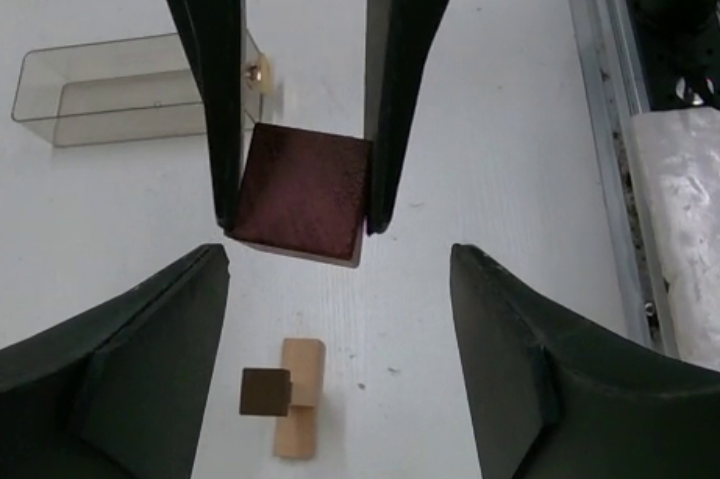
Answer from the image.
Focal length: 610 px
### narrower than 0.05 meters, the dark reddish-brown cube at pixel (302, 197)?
yes

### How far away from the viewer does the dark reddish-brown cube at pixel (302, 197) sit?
0.144 meters

